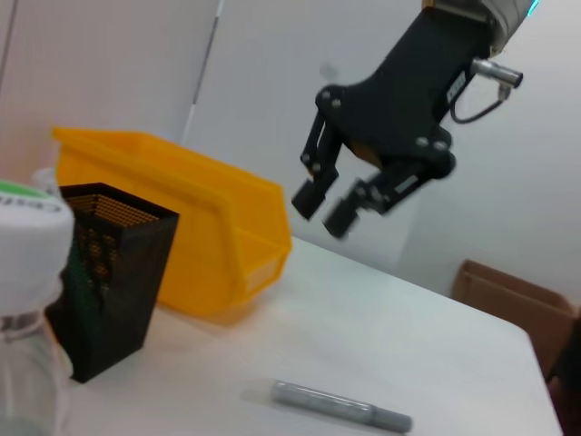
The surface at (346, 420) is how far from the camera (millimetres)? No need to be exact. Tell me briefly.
Roughly 411 millimetres from the viewpoint.
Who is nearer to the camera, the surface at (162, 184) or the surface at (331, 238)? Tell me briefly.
The surface at (162, 184), it seems.
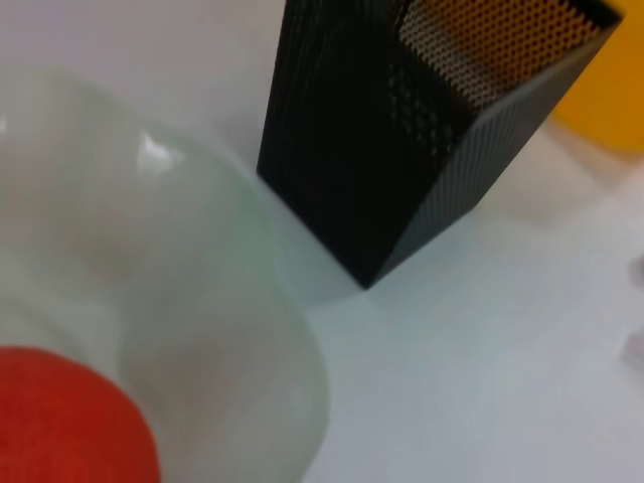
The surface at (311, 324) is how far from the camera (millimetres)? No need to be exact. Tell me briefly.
Roughly 235 millimetres from the viewpoint.
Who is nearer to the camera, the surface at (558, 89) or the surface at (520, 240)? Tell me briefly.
The surface at (558, 89), it seems.
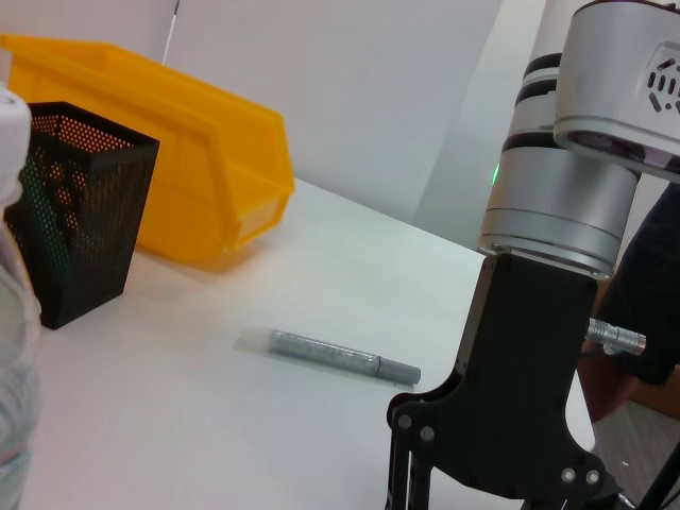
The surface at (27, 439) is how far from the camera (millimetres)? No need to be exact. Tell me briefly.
Roughly 152 millimetres from the viewpoint.
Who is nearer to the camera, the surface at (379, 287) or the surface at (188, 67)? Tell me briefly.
The surface at (379, 287), it seems.
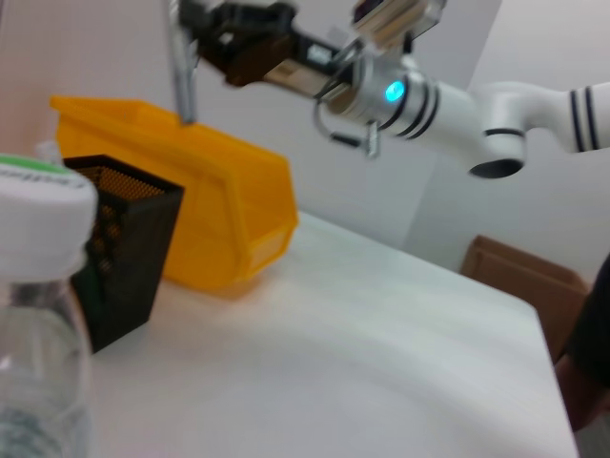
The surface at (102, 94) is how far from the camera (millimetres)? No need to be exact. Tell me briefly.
Roughly 699 millimetres from the viewpoint.
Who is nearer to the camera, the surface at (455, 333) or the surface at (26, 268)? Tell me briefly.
The surface at (26, 268), it seems.
